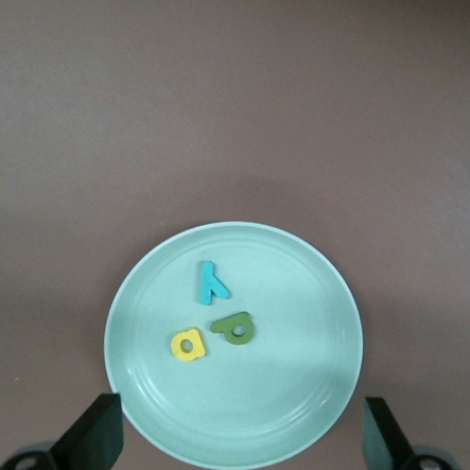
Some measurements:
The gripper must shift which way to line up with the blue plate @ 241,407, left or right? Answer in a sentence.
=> To center on the blue plate @ 241,407, the arm must translate left.
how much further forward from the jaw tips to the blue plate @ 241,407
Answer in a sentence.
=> Along where the gripper points, the separation between its tips and the blue plate @ 241,407 is 169 millimetres.
